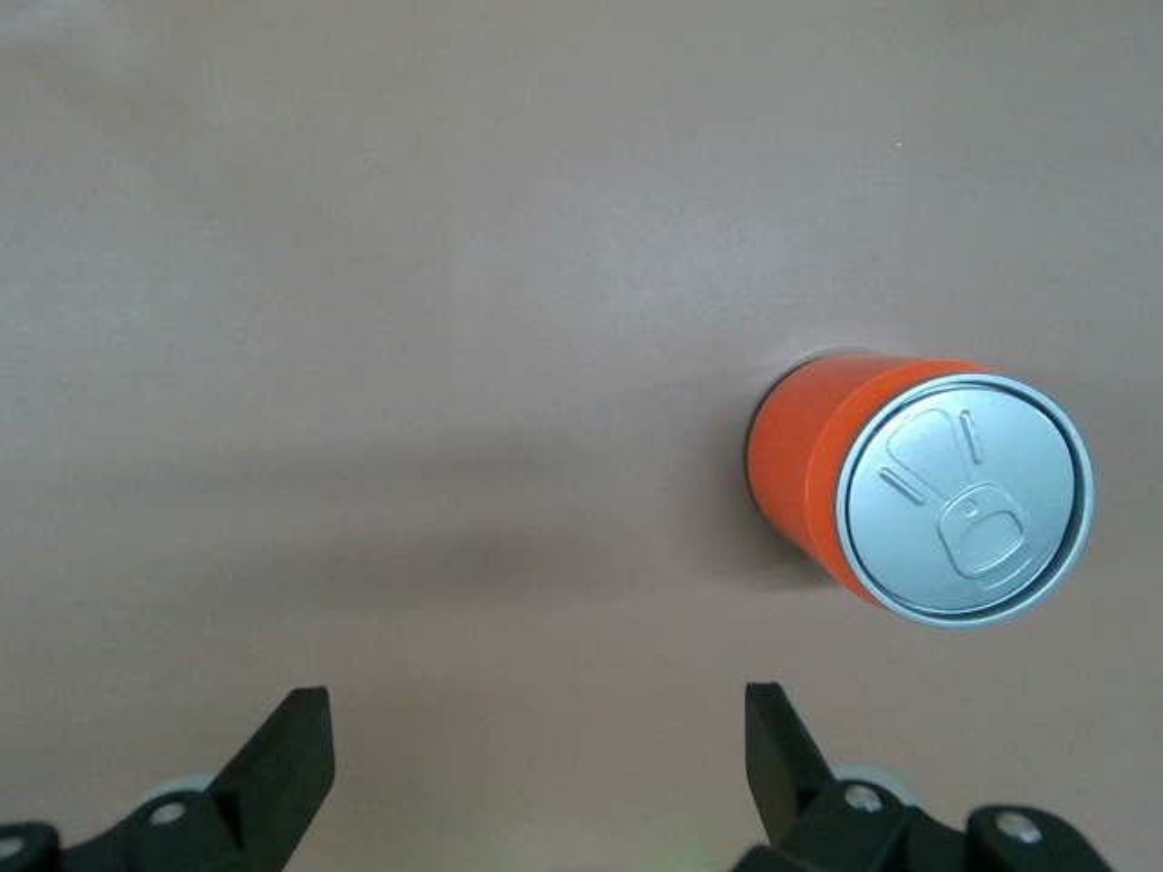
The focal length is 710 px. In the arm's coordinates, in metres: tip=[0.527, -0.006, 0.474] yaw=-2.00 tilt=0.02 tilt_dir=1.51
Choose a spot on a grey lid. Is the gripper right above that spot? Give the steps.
Grey lid: pixel (967, 482)
Spot straight below the gripper: (578, 439)
Gap right in the image ≈ 0.249 m
Gap up in the image ≈ -0.004 m
Image right, in the arm's axes = (cos(yaw), sin(yaw)) = (cos(-2.00), sin(-2.00)) = (-0.416, -0.909)
Image up, in the arm's axes = (-sin(yaw), cos(yaw)) = (0.909, -0.416)
Move = gap right × image right + gap up × image up = 0.249 × (-0.416, -0.909) + (-0.004) × (0.909, -0.416) = (-0.107, -0.225) m
Goal = tip + move = (0.527, -0.006) + (-0.107, -0.225) = (0.420, -0.231) m
Length of the move = √((-0.107)² + (-0.225)²) = 0.249 m
Lined up (within 0.02 m)? 0.249 ≥ 0.02, so no
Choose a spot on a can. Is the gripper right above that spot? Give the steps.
Can: pixel (931, 480)
Spot straight below the gripper: (578, 439)
Gap right in the image ≈ 0.227 m
Gap up in the image ≈ -0.003 m
Image right, in the arm's axes = (cos(yaw), sin(yaw)) = (cos(-2.00), sin(-2.00)) = (-0.416, -0.909)
Image up, in the arm's axes = (-sin(yaw), cos(yaw)) = (0.909, -0.416)
Move = gap right × image right + gap up × image up = 0.227 × (-0.416, -0.909) + (-0.003) × (0.909, -0.416) = (-0.097, -0.205) m
Goal = tip + move = (0.527, -0.006) + (-0.097, -0.205) = (0.430, -0.211) m
Length of the move = √((-0.097)² + (-0.205)²) = 0.227 m
Lined up (within 0.02 m)? 0.227 ≥ 0.02, so no
